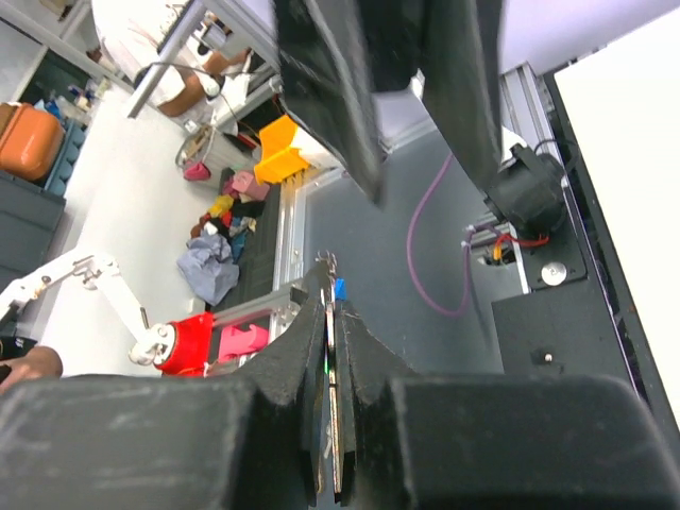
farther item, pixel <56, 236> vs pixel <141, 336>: Pixel <56, 236>.
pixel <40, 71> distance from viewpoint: 2.4m.
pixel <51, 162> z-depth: 2.0m.
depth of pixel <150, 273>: 2.3m.
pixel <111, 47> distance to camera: 1.2m.
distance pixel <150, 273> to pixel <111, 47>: 1.3m.
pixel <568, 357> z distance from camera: 0.5m.
